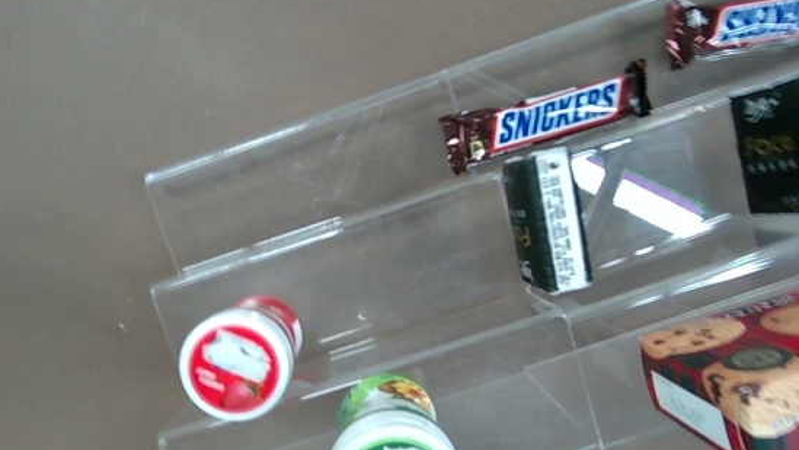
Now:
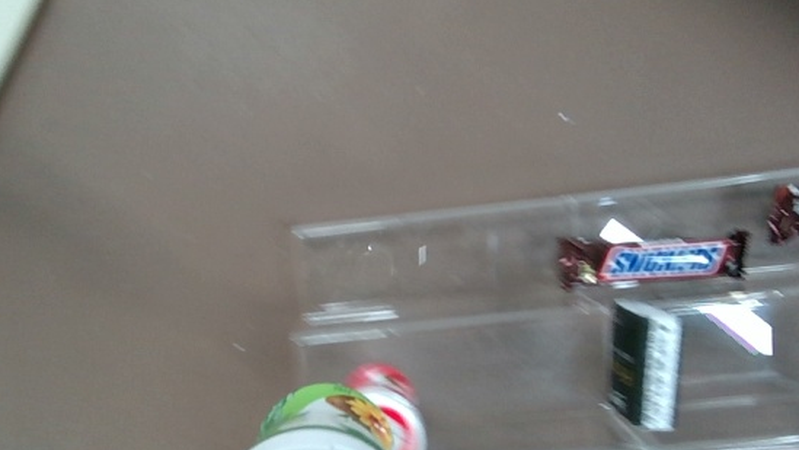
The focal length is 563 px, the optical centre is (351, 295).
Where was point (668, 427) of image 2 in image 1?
[584, 283]
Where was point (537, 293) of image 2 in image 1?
[433, 189]
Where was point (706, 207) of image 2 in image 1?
[597, 54]
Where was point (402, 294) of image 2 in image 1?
[284, 224]
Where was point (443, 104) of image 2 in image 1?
out of view
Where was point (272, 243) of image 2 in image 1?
[126, 198]
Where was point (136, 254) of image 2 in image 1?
out of view
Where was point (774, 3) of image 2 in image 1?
out of view
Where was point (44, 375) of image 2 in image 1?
out of view
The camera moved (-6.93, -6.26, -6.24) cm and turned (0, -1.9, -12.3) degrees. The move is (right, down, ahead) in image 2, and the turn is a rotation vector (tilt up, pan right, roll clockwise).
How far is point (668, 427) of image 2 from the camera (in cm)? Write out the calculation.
Match in image 1: (584, 283)
Lens distortion: small
Without the rotation = (584, 283) rotated by (0, 1.9, 12.3) degrees = (603, 335)
Disparity in y = 335 - 427 = -92 px
Pixels from centre = 335 - 295 = 40 px
Depth = (focal length × move down - pixels from centre × move ahead) / disparity = (563 × (-6.26) - 40 × (-6.24)) / (-92) = (-3524.38 - (-249.6)) / (-92) = -3274.78 / (-92) = 35.6 cm
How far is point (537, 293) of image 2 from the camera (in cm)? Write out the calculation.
Match in image 1: (433, 189)
Lens distortion: small
Without the rotation = (433, 189) rotated by (0, 1.9, 12.3) degrees = (473, 210)
Disparity in y = 210 - 293 = -83 px
Pixels from centre = 210 - 295 = -85 px
Depth = (focal length × move down - pixels from centre × move ahead) / disparity = (563 × (-6.26) - (-85) × (-6.24)) / (-83) = (-3524.38 - 530.4) / (-83) = -4054.78 / (-83) = 48.9 cm
